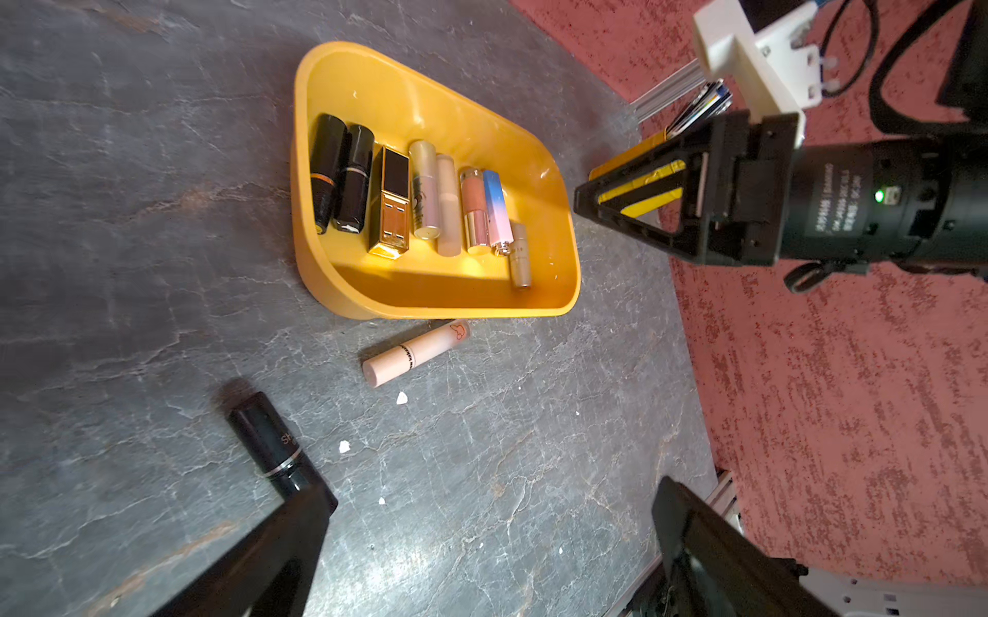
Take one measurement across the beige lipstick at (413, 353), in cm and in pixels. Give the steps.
Actual span ≈ 9.0 cm
Edges: (364, 376), (469, 328)
Apparent span = √((469 - 364)² + (376 - 328)²) = 115 px
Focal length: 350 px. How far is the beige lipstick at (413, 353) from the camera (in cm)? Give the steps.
Depth = focal length × actual span / apparent span = 350 × 9.0 / 115 = 27.4 cm
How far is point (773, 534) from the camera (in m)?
0.623
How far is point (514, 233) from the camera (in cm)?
35.9
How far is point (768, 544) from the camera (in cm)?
62.9
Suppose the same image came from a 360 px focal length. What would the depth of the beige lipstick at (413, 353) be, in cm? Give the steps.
Depth = focal length × actual span / apparent span = 360 × 9.0 / 115 = 28.2 cm
